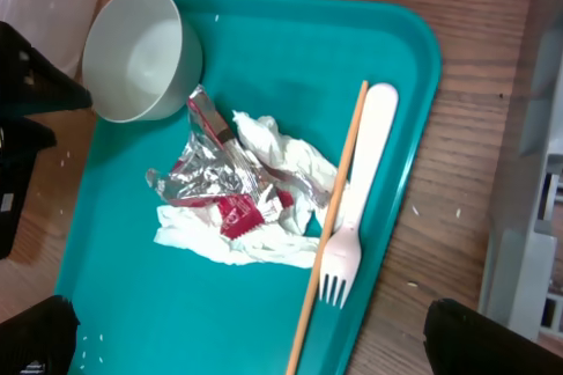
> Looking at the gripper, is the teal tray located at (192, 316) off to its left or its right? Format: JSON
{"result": "left"}
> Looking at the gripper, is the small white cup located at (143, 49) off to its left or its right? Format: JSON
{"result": "left"}
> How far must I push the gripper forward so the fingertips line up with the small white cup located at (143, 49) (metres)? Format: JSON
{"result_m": 0.317}
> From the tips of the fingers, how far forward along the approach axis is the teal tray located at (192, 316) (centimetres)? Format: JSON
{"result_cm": 17.7}
